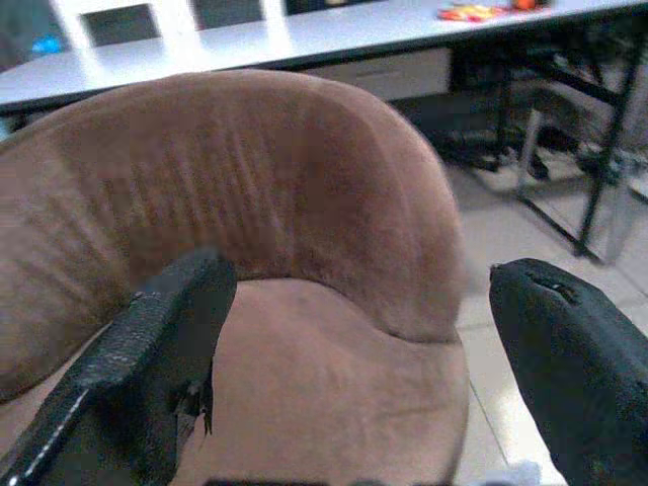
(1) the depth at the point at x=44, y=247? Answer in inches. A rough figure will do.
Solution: 26 inches or so.
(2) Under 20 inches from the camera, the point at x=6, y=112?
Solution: No.
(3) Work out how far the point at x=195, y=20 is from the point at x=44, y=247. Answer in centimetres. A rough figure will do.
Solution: approx 96 centimetres
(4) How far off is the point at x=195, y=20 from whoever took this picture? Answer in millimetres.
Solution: The depth is 1297 millimetres.
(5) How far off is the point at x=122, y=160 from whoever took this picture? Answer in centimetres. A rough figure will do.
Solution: The camera is 70 centimetres from the point at x=122, y=160.
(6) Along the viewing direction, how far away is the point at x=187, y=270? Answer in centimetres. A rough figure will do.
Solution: The point at x=187, y=270 sits about 8 centimetres away.
